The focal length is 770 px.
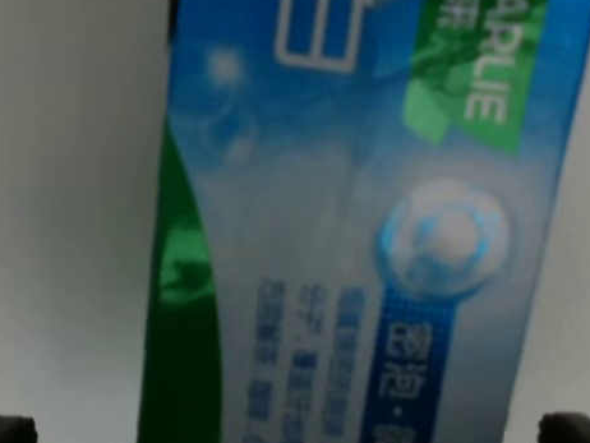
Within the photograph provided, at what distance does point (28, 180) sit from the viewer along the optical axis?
0.446 feet

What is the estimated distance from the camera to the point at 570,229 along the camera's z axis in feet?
0.476

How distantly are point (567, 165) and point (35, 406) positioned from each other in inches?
4.31

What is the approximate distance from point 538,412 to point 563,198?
0.044m

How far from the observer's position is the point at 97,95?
13.3 cm

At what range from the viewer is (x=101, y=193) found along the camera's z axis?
138 millimetres

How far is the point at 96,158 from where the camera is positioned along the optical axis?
0.136 m

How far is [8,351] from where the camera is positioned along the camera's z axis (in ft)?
0.474

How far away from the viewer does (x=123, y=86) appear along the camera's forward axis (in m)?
0.133

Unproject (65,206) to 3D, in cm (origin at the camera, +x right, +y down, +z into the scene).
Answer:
(-4.1, -0.3, 13.8)

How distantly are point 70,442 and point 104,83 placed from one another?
0.071m

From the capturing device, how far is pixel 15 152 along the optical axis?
0.134 meters

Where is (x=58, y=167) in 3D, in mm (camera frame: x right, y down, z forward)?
(-42, -9, 136)

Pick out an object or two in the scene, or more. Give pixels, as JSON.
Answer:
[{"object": "box", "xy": [362, 262]}]
